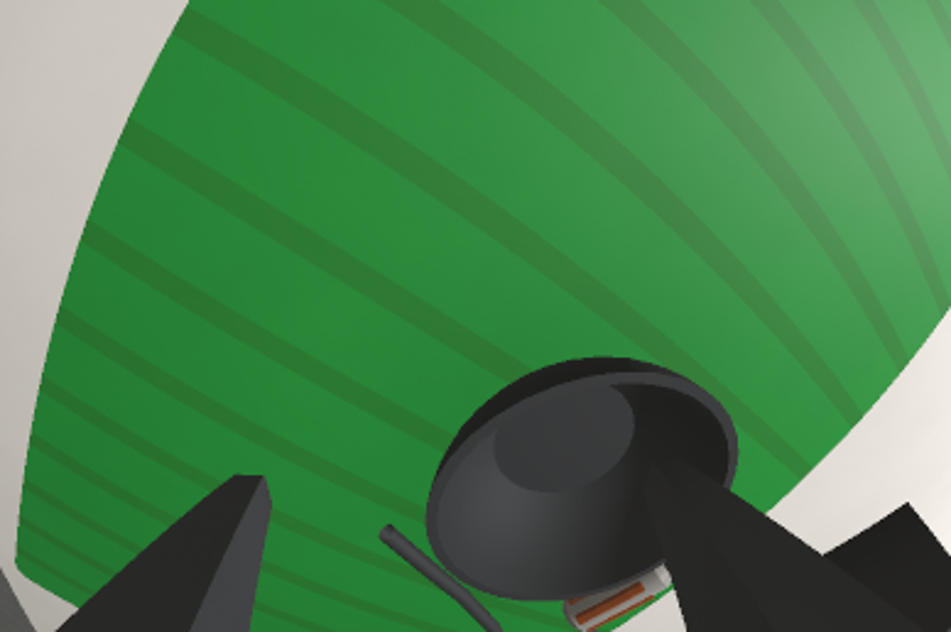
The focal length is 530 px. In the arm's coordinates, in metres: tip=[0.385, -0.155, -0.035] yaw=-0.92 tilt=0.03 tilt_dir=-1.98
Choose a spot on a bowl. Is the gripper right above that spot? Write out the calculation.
Bowl: pixel (569, 476)
Going straight down, the gripper lands at: (458, 453)
Gap right in the image ≈ 0.038 m
Gap up in the image ≈ -0.030 m
Image right, in the arm's axes = (cos(yaw), sin(yaw)) = (cos(-0.92), sin(-0.92)) = (0.606, -0.796)
Image up, in the arm's axes = (-sin(yaw), cos(yaw)) = (0.796, 0.606)
Move = gap right · image right + gap up · image up = 0.038 · (0.606, -0.796) + (-0.030) · (0.796, 0.606) = (-0.001, -0.048) m
Target = tip + move = (0.385, -0.155) + (-0.001, -0.048) = (0.384, -0.203) m
Length of the move = √((-0.001)² + (-0.048)²) = 0.048 m
Lined up (within 0.02 m)? 0.048 ≥ 0.02, so no
